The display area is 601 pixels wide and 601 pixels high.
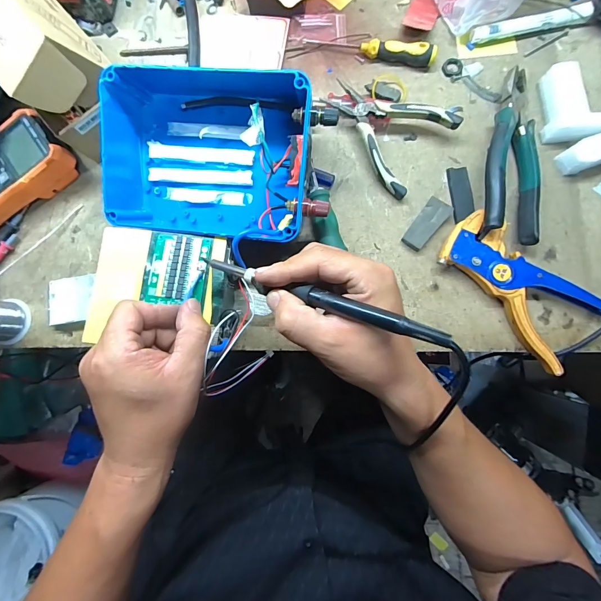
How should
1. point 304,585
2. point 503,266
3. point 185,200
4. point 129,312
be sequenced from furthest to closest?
point 185,200
point 503,266
point 304,585
point 129,312

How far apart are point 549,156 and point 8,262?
2.118ft

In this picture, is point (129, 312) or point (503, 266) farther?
point (503, 266)

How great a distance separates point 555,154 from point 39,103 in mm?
530

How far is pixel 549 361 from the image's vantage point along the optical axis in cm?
33.5

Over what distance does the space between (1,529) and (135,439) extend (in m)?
1.073

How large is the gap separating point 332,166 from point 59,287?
0.349 meters

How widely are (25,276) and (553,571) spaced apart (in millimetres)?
604

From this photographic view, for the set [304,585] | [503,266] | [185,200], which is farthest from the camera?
[185,200]

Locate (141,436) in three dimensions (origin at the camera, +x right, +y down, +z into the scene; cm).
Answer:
(-11.8, 9.8, 24.7)

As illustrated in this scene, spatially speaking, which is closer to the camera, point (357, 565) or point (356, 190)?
point (357, 565)

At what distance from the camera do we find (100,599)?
253 millimetres

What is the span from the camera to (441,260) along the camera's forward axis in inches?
13.73

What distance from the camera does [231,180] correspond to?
1.186 ft

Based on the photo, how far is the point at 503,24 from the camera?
0.368 metres

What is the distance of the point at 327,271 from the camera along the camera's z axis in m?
0.232

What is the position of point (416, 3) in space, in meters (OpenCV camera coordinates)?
(0.143, -0.370, 0.387)

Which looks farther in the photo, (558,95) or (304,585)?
(558,95)

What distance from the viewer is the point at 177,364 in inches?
10.16

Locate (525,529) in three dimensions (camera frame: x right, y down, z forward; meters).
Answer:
(0.187, 0.189, 0.302)

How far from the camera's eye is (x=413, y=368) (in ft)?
0.830

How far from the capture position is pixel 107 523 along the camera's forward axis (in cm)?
24.6

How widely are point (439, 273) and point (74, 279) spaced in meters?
0.413
